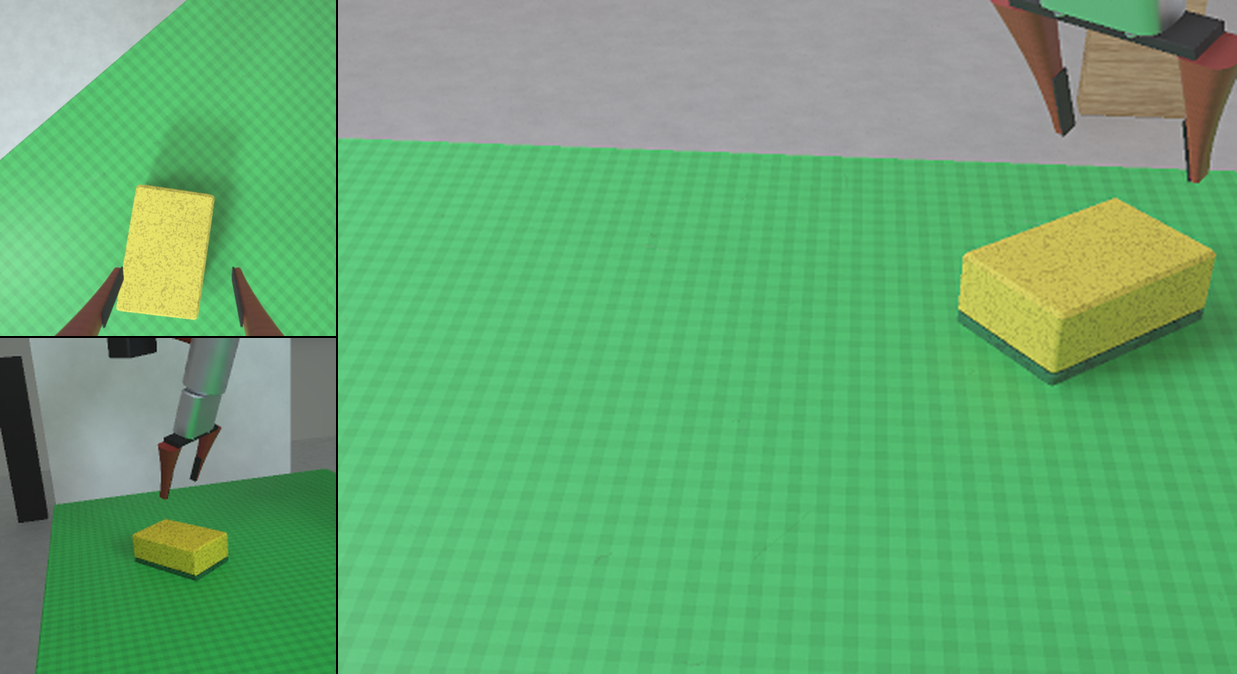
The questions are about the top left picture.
Input: Does reaching the sponge mean moving the hand left or right? Tell me briefly.
Output: Going by the photo, left.
Input: Advance the TCP 9 cm along its approach direction: would it remain short of the sponge? (yes/no)
Output: No
